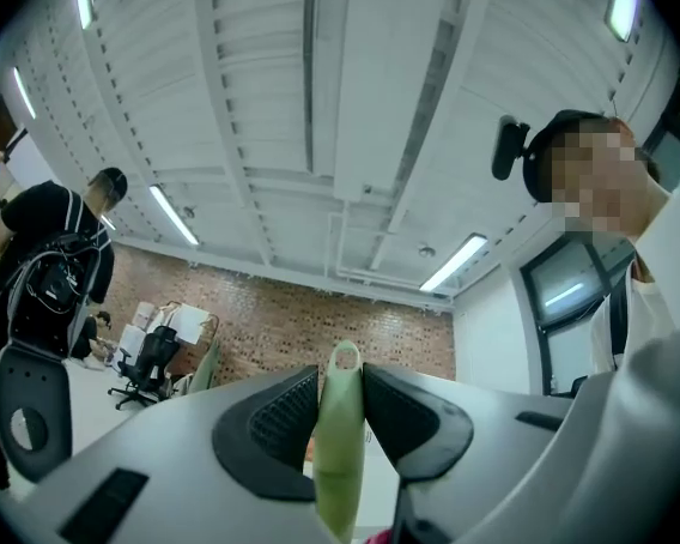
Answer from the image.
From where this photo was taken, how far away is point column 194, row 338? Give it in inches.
Point column 194, row 338 has a depth from the camera of 77.1 in.
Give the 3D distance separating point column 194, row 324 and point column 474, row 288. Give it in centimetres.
The Euclidean distance from point column 194, row 324 to point column 474, row 288 measures 422.7 cm.
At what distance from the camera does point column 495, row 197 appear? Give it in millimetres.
The depth of point column 495, row 197 is 1514 mm.
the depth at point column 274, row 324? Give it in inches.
Point column 274, row 324 lies at roughly 103.3 in from the camera.
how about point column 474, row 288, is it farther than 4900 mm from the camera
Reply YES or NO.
NO
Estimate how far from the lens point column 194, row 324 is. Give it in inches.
Point column 194, row 324 sits 80.7 in from the camera.
